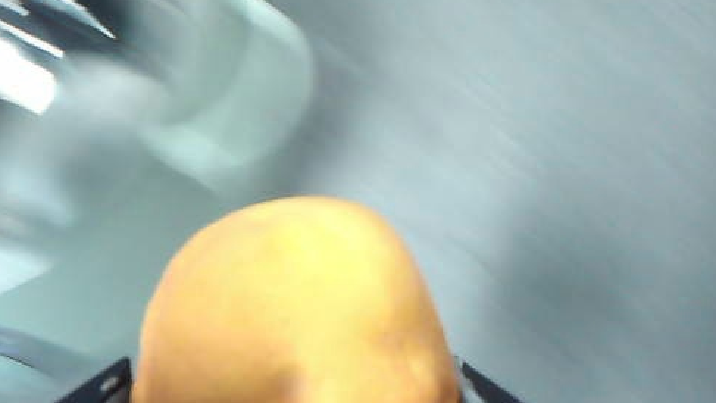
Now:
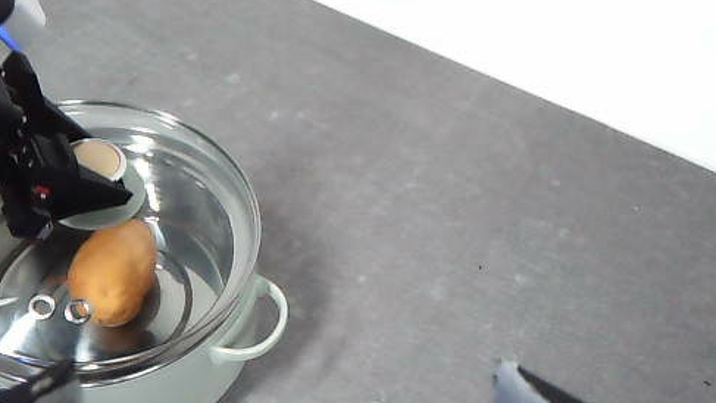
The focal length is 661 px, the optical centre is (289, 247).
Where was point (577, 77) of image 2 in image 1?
out of view
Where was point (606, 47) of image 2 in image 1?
out of view
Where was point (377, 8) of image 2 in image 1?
out of view
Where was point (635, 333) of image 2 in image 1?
out of view
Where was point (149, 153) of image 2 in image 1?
out of view
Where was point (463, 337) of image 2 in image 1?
[647, 13]
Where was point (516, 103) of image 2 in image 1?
out of view
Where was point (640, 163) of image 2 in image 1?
out of view
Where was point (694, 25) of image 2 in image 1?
out of view
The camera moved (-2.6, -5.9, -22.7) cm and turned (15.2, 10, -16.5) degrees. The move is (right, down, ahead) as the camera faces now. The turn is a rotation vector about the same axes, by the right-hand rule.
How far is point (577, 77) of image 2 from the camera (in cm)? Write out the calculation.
In image 1: out of view, so can't triangulate
Depth by eye ~ 79.3 cm
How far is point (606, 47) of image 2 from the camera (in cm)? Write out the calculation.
In image 1: out of view, so can't triangulate
Depth by eye ~ 75.1 cm
